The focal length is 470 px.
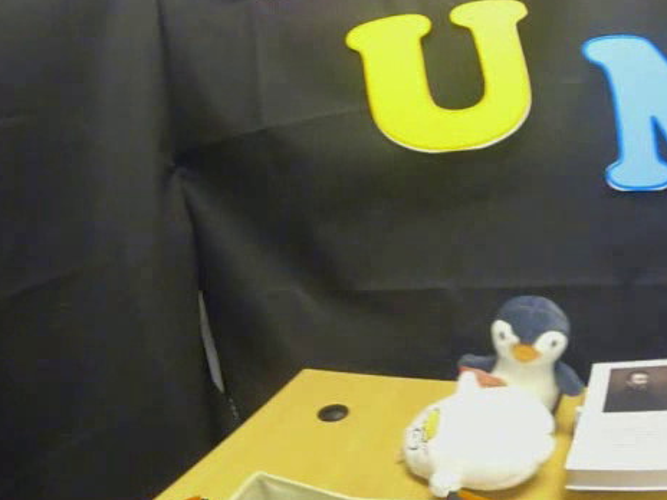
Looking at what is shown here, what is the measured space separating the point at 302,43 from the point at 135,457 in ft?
3.76

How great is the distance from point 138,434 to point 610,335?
105.3 cm

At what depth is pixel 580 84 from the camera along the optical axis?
68.7 cm

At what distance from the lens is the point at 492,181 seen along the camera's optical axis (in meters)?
0.80

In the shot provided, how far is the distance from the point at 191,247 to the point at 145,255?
5.56 inches

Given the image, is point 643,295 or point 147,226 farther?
point 147,226

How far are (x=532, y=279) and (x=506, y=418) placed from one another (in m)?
0.37

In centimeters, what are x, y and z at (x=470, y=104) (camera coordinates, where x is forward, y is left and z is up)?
(79.3, -24.3, 30.8)

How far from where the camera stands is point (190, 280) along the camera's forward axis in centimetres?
113.0

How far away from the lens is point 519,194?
0.78 metres

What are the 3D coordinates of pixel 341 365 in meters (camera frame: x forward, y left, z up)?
(1.025, -0.018, -0.295)

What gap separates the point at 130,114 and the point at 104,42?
0.21m

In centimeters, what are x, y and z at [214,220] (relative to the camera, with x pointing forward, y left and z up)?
(110.4, 28.1, 8.6)

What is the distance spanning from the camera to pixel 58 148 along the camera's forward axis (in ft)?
2.67

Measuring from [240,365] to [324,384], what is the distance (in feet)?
1.19

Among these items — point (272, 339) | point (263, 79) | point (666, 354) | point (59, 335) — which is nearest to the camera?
point (666, 354)

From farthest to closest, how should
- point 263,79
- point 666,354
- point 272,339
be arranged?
point 272,339 → point 263,79 → point 666,354

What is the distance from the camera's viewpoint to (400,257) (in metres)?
0.91

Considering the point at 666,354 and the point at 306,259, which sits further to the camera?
the point at 306,259

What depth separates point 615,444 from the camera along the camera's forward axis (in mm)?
438

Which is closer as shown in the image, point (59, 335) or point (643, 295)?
point (643, 295)

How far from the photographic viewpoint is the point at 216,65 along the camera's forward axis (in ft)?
3.35

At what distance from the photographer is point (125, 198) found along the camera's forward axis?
0.96 metres
